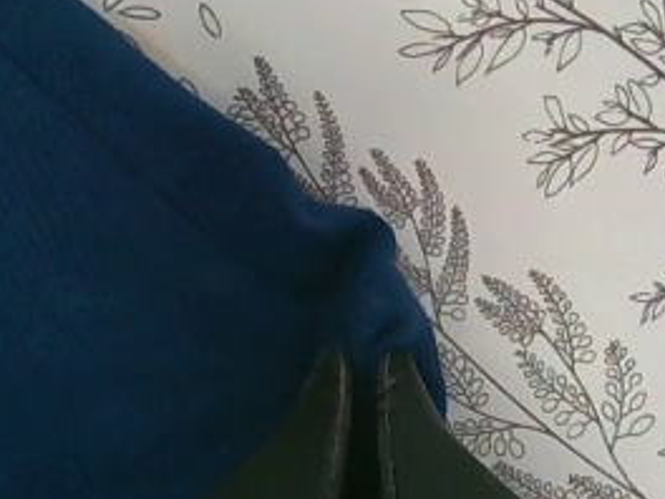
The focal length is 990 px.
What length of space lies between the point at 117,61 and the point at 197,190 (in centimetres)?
2.2

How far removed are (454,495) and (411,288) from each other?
2.63 inches

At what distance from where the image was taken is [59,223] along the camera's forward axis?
0.481 feet

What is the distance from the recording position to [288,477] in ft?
0.31

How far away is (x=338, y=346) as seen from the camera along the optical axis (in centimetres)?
14.8

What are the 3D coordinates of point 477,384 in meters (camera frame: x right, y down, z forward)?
(0.023, 0.022, 0.158)

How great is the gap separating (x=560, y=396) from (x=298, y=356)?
0.142 feet

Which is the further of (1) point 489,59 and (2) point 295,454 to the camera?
(1) point 489,59

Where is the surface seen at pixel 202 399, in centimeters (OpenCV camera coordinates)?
(-2.0, 2.3, 15.3)

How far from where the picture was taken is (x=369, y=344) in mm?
147

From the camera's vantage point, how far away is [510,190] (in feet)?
0.51

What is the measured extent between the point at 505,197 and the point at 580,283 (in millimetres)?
19

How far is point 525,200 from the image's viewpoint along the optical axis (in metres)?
0.16

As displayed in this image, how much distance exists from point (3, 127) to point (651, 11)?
3.97 inches

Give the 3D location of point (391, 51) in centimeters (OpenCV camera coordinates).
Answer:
(0.9, -3.0, 15.1)

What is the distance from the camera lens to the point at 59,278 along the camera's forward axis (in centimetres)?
14.8

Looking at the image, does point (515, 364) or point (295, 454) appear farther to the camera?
point (515, 364)

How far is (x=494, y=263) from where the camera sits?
15.6cm

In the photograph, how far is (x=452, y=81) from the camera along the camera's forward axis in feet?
0.50
